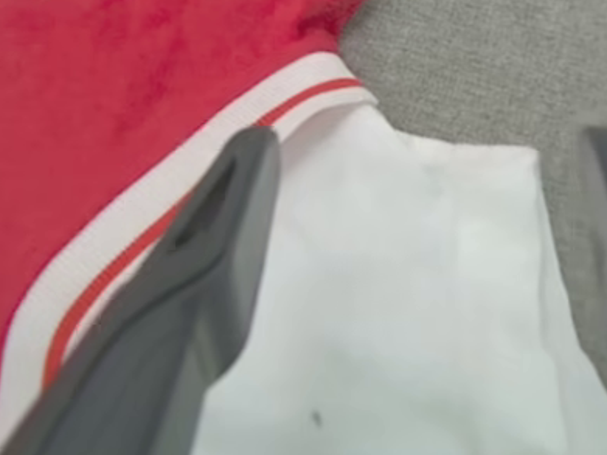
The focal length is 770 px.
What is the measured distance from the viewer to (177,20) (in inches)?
7.15

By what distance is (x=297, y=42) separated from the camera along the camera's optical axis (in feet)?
0.59

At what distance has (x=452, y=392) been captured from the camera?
14.5 centimetres

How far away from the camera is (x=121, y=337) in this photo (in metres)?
0.08

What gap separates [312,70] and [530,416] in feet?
0.28

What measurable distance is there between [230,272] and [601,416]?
9.1 centimetres

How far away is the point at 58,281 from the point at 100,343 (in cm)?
8.5

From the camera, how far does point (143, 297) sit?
0.09 m

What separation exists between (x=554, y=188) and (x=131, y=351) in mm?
126

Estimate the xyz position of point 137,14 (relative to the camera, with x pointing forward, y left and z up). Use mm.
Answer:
(182, 39, 51)

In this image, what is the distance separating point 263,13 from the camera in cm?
18.3

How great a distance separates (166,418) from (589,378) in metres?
0.10

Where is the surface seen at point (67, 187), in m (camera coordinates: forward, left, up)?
(0.169, 0.049, 0.009)

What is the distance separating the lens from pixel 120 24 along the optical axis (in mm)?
181

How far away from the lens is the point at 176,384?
0.08 metres

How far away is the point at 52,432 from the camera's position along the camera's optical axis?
0.07 meters

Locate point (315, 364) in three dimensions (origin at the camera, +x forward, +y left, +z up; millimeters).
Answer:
(149, -3, -25)

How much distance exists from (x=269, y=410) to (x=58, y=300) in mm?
47
